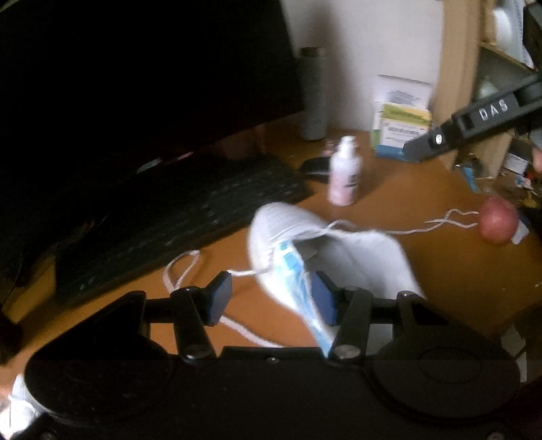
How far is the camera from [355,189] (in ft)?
1.196

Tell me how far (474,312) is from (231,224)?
0.351 metres

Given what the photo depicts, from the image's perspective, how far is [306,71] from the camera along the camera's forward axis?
446 mm

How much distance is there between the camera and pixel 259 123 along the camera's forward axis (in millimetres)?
368

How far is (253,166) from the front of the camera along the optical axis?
17.13 inches

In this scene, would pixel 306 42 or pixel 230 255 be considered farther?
pixel 306 42

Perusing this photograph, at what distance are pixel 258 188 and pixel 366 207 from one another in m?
0.174

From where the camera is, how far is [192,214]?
0.362 m

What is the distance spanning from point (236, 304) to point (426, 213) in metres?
0.321

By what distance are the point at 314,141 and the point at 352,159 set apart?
9.30 inches

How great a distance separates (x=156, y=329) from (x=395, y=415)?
11.25 inches

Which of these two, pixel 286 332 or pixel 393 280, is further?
pixel 286 332

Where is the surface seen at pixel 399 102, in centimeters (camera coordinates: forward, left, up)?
(47.8, -28.7, 26.5)

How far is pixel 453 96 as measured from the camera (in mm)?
379

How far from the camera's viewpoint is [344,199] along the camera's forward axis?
374 millimetres

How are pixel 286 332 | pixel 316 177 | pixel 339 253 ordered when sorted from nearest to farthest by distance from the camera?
pixel 286 332
pixel 339 253
pixel 316 177

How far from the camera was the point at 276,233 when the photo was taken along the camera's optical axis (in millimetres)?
269

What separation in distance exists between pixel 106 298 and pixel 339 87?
632mm

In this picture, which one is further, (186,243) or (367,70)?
(367,70)

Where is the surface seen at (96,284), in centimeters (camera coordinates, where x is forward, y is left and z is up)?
(27.8, 24.2, -8.9)

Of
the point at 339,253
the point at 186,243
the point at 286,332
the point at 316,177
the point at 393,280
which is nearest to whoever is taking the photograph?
the point at 393,280

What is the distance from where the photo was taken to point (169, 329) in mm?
256

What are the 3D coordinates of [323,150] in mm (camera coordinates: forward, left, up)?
(517, -107, 147)
